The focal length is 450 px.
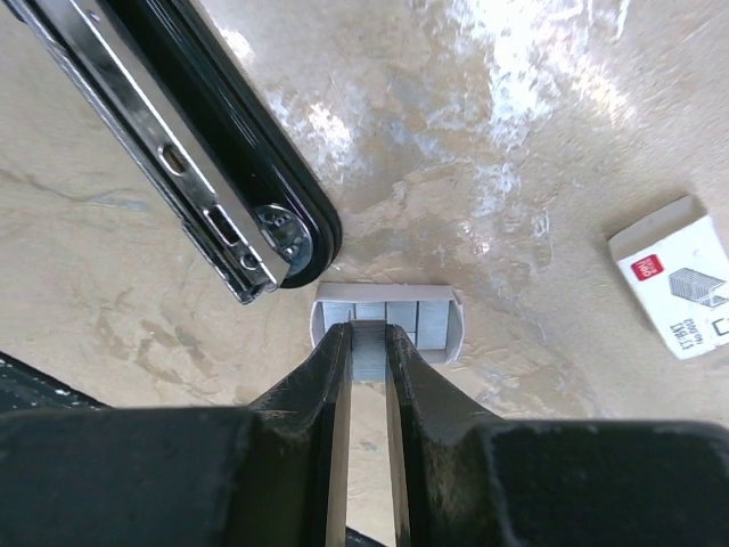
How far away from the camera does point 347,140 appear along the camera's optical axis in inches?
6.07

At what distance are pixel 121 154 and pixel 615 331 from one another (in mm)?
207

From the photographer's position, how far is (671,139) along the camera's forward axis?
146 millimetres

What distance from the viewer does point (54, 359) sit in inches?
8.74

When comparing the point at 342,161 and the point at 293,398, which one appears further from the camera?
the point at 342,161

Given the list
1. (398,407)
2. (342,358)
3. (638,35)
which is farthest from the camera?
(638,35)

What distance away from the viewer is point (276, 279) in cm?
13.7

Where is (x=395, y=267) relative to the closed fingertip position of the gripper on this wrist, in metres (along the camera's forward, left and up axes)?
(0.030, -0.010, 0.023)

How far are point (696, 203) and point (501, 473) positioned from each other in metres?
0.16

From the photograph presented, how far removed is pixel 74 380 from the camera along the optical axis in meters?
0.23

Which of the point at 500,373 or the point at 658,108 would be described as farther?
the point at 500,373

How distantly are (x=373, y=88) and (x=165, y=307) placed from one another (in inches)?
5.13

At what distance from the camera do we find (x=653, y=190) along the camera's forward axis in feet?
0.51

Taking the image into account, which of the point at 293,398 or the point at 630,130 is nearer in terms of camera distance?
the point at 293,398

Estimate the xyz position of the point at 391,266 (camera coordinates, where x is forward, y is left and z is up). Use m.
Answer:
(0.179, -0.007, 0.006)

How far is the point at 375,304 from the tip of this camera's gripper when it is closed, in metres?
0.03

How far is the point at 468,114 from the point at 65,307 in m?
0.19

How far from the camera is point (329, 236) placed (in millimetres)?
162

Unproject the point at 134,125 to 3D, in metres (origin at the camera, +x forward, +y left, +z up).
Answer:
(0.124, 0.067, 0.043)

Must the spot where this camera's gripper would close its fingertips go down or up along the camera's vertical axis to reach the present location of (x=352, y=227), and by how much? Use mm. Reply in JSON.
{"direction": "up", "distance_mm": 38}

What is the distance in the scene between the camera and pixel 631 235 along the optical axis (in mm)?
158

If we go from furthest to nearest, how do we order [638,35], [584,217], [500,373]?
[500,373], [584,217], [638,35]

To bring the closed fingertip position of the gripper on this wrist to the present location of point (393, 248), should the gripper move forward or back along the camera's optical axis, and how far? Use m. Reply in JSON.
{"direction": "forward", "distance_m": 0.025}

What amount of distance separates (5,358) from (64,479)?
9.99 inches

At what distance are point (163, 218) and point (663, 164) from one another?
18.3 centimetres

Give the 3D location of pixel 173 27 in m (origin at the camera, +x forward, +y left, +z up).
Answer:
(0.127, 0.057, 0.072)

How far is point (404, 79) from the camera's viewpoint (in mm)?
143
